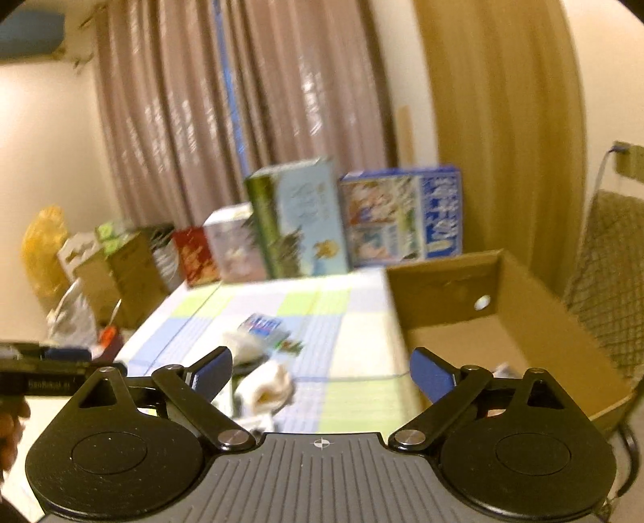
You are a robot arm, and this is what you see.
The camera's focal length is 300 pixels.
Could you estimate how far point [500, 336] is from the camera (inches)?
17.2 inches, roughly.

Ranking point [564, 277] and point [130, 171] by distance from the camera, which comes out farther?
Looks like point [130, 171].

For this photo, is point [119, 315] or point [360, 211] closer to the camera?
Point [360, 211] is the nearer one.

